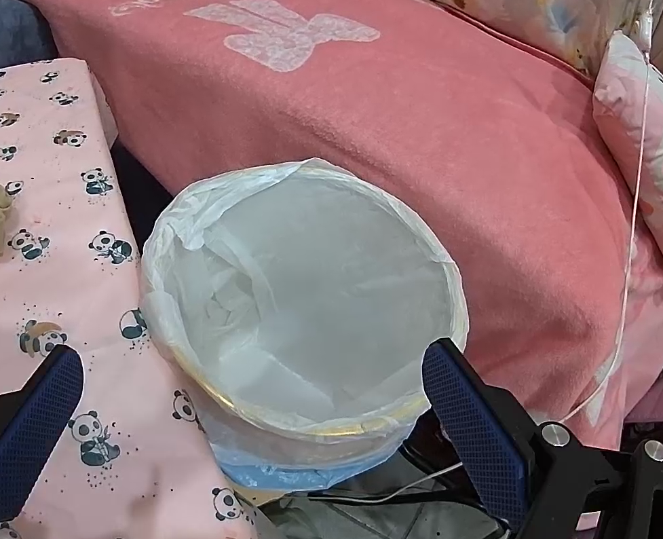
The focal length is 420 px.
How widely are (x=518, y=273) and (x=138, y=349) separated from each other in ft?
1.09

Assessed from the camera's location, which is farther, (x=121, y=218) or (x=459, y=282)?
(x=459, y=282)

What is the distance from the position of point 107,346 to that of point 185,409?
0.07 metres

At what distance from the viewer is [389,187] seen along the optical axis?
40.7 cm

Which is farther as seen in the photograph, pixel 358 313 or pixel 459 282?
pixel 358 313

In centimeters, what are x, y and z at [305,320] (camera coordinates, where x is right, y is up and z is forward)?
(-3.2, -6.2, 51.4)

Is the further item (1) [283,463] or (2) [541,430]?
(1) [283,463]

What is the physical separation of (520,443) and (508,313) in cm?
35.9

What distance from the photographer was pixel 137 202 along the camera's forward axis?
61.6cm

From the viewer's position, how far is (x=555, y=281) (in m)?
0.37

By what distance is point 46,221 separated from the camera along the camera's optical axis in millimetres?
281

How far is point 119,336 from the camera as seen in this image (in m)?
0.25

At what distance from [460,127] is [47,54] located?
796 mm

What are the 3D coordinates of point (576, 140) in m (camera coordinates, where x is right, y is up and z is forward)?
(0.384, 0.182, 0.544)

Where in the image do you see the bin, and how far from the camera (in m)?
(307, 307), 0.504 m

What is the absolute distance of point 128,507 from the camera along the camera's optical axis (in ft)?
0.61

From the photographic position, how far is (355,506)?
890 mm

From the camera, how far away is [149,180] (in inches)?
24.27
